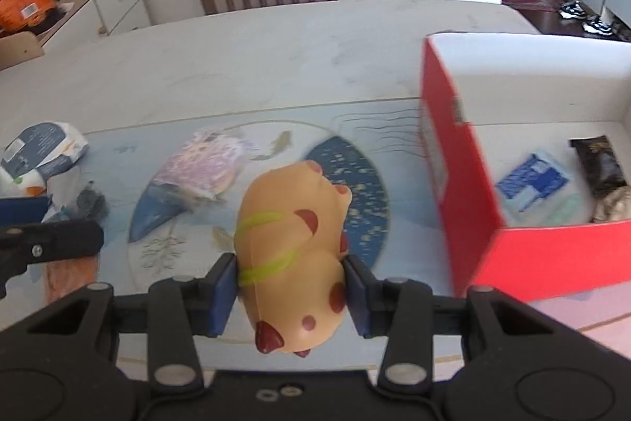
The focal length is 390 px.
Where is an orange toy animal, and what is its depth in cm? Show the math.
Position in the image: (290, 242)
Edges: (285, 352), (296, 163)
Size in pixels = sqrt((296 - 285)^2 + (352 - 163)^2) = 189 px
Real size ≈ 6.9 cm
Distance = focal length * real size / size in pixels = 390 * 6.9 / 189 = 14.2 cm
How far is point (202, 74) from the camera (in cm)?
53.5
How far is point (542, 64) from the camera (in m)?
0.323
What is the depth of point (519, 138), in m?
0.364
